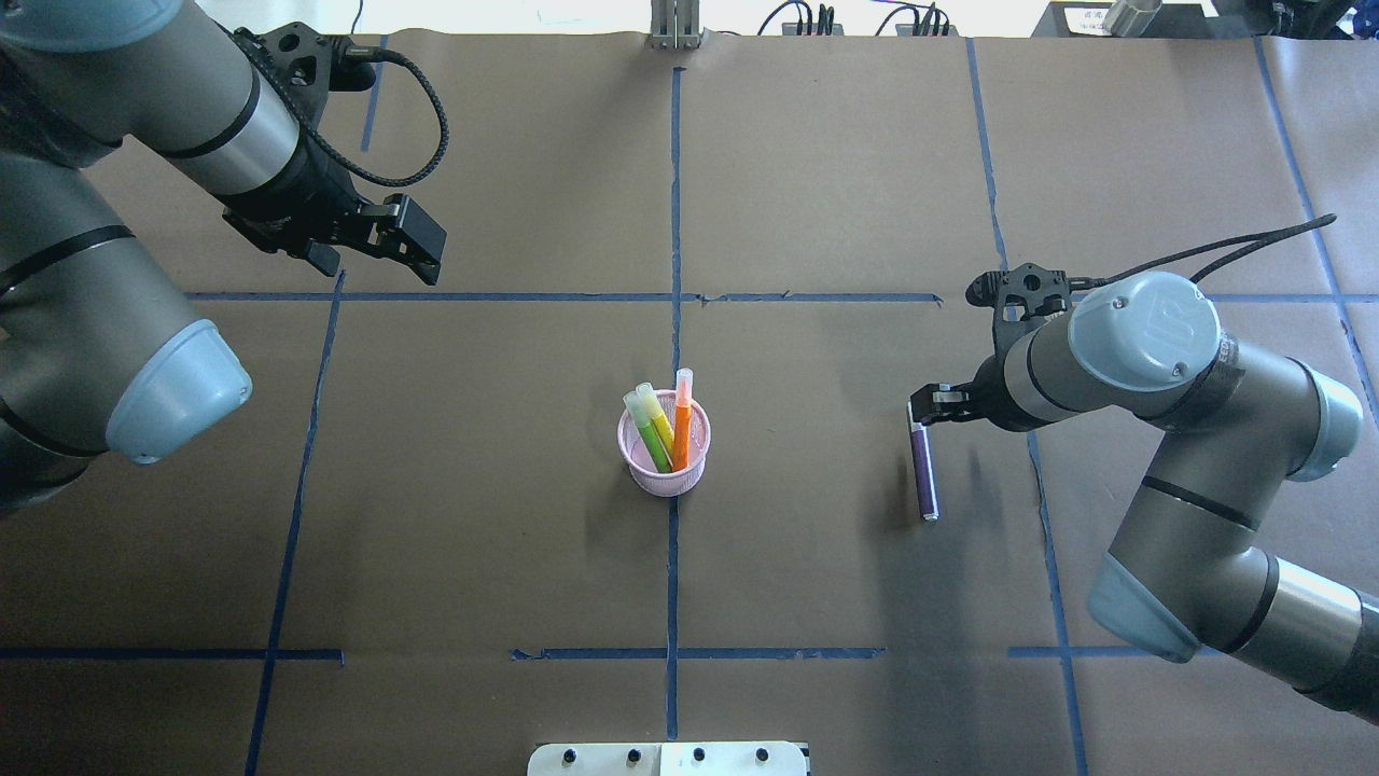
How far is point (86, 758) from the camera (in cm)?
71.2
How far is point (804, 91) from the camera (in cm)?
101.3
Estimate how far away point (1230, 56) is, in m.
1.03
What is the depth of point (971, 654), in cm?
76.0
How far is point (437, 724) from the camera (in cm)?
73.3
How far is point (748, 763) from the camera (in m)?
0.71
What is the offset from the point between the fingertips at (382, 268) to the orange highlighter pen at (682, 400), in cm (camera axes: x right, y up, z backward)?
25.2, -11.3, -10.4
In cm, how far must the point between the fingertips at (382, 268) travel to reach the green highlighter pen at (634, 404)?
25.5
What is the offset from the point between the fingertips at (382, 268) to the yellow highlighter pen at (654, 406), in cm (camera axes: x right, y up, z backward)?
22.4, -11.9, -11.3
